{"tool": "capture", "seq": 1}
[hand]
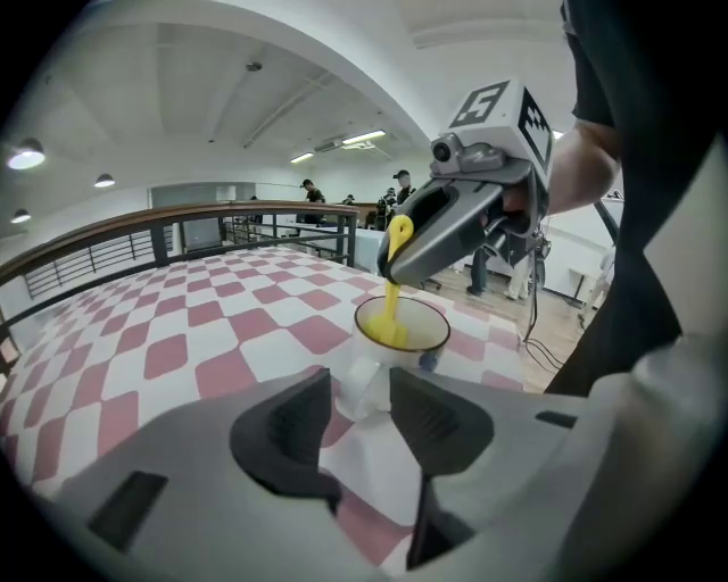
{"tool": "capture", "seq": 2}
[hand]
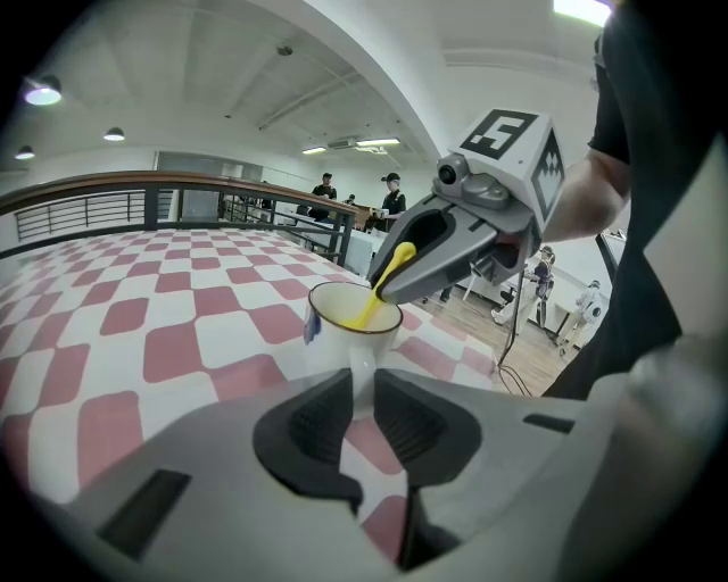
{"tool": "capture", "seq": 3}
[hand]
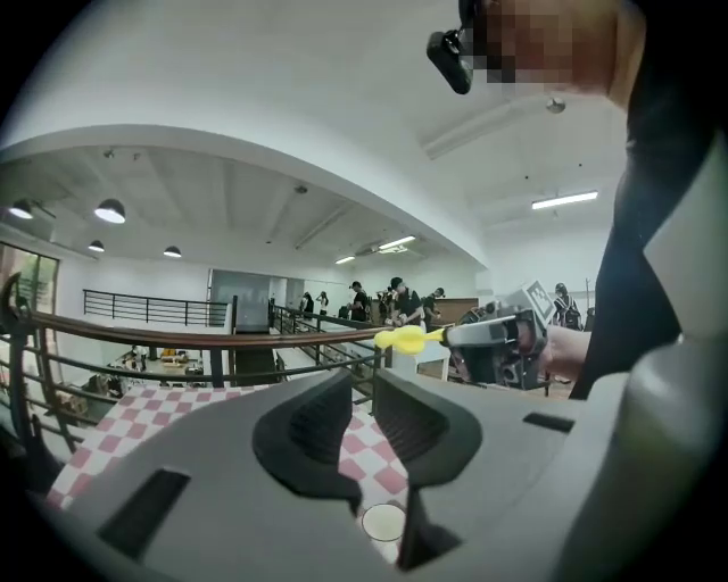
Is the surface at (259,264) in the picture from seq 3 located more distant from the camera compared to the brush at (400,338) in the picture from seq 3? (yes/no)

yes

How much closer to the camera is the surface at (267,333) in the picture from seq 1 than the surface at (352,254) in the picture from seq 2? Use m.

1.426

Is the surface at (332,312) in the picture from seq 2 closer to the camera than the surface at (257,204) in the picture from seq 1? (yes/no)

yes

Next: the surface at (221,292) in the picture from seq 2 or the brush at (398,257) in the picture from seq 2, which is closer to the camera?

brush at (398,257) in the picture from seq 2

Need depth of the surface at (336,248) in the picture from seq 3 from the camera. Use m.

6.130

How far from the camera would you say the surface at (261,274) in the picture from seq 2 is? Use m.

0.339

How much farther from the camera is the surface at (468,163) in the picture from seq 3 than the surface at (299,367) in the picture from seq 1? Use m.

1.933

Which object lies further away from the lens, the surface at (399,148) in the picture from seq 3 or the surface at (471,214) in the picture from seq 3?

surface at (471,214) in the picture from seq 3

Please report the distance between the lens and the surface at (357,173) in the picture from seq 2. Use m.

4.818

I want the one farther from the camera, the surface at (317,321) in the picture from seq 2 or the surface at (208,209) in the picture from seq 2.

surface at (208,209) in the picture from seq 2

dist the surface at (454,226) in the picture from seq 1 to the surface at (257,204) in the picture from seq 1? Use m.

0.976

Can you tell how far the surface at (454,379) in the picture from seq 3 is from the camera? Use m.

2.238

